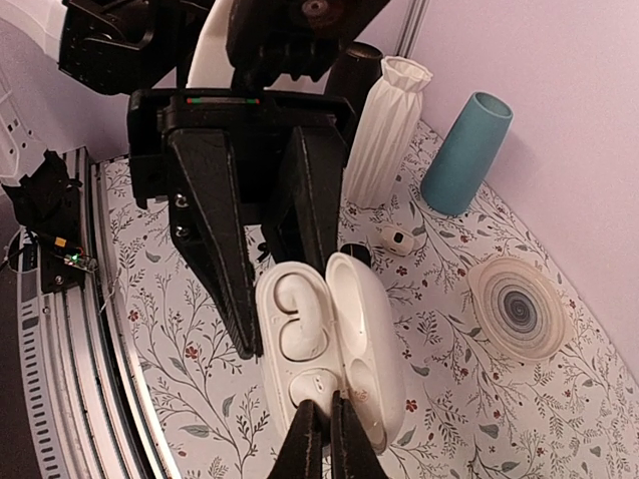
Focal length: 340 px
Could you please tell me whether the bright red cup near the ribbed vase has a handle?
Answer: The cup near the ribbed vase is teal rather than bright red, and no handle is visible on it.
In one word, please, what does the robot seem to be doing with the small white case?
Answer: Handling
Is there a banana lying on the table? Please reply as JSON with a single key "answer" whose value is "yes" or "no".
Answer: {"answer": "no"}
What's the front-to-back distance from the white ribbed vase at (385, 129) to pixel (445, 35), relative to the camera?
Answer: 18.8 cm.
